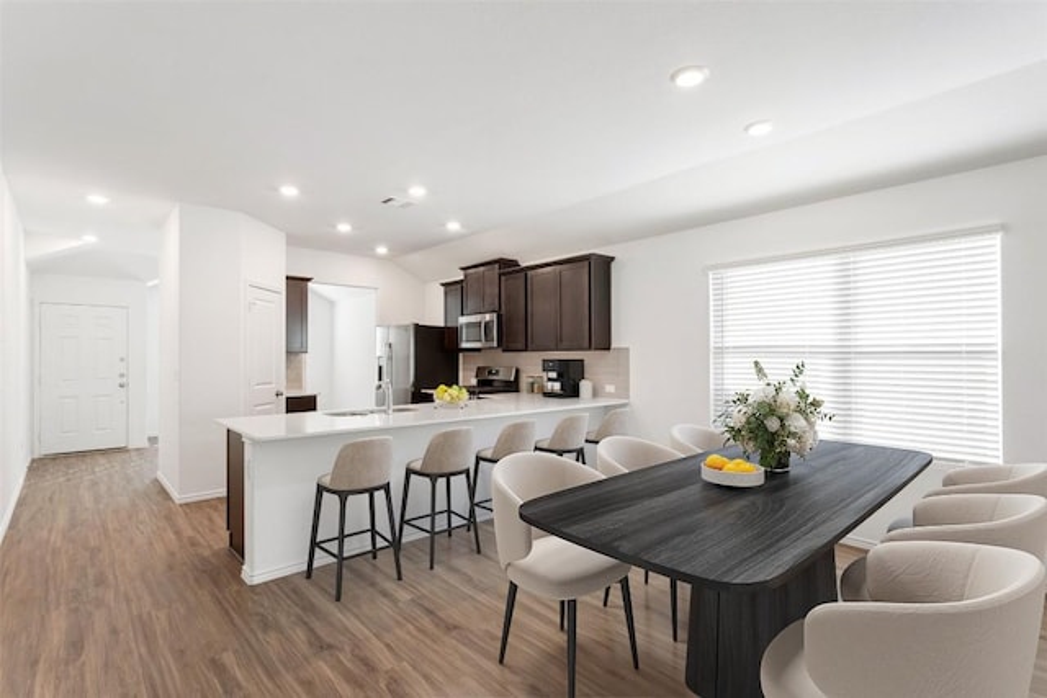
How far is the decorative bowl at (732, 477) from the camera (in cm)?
218.0
